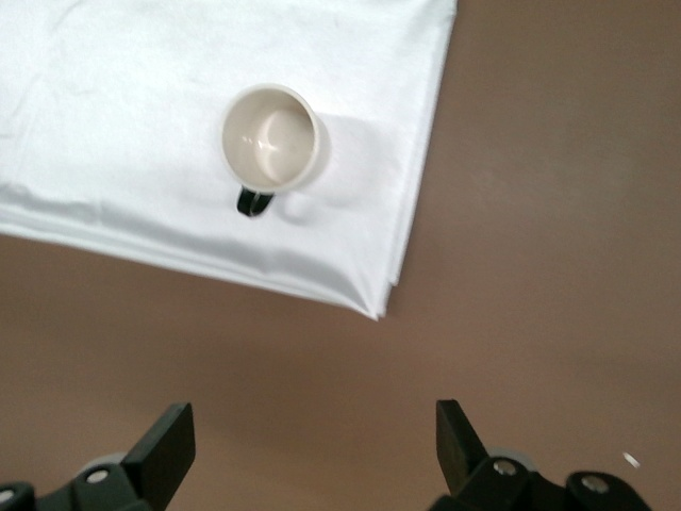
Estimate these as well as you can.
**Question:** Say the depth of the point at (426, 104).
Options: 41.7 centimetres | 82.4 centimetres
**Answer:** 41.7 centimetres

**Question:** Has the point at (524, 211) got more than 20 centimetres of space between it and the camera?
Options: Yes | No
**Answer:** Yes

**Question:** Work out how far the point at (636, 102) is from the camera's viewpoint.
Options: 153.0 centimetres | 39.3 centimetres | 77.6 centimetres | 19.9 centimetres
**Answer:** 39.3 centimetres

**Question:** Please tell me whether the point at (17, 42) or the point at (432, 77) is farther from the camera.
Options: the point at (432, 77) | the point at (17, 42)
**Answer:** the point at (17, 42)

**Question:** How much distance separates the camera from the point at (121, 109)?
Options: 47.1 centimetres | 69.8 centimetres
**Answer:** 47.1 centimetres

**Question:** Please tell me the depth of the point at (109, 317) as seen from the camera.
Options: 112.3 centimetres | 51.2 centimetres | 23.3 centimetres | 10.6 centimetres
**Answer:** 51.2 centimetres

